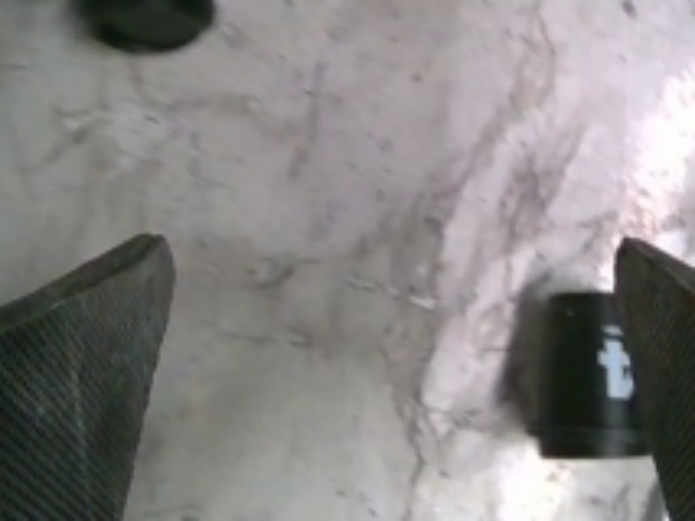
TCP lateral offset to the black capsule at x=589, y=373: Right: 6 cm
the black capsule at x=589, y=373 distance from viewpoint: 21 cm
